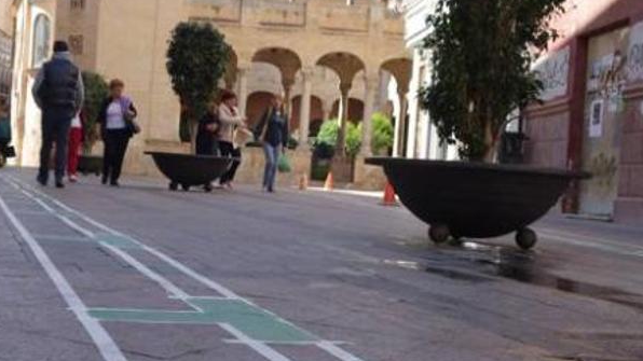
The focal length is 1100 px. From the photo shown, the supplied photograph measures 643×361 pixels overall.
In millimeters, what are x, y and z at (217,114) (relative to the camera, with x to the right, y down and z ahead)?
(-1730, -1093, 18216)

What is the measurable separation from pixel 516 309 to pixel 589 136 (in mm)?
14942

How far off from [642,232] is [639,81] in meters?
3.76

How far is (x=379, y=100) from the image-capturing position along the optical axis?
196 ft

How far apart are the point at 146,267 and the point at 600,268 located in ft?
12.5

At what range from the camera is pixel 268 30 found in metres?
44.2

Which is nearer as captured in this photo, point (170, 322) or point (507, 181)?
point (170, 322)

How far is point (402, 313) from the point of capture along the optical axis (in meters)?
4.77

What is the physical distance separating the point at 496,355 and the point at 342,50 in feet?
136

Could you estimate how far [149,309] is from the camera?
4216 mm

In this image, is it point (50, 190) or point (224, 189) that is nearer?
point (50, 190)

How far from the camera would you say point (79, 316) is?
396 centimetres

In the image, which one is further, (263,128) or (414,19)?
(414,19)

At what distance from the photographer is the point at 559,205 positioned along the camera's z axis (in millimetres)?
20206

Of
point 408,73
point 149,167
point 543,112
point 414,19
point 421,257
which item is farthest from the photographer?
point 408,73

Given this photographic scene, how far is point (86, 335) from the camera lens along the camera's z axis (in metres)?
3.60

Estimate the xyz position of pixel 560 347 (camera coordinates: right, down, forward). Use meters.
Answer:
(0.91, 0.64, 4.20)

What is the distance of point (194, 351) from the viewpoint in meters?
3.48

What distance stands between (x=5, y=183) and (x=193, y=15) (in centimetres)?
3023

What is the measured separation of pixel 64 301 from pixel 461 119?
5.25 metres

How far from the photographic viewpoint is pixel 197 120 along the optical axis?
22.5 metres

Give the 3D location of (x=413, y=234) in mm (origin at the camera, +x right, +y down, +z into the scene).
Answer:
(844, 494, 10068)

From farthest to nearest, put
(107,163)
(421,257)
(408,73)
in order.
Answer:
1. (408,73)
2. (107,163)
3. (421,257)
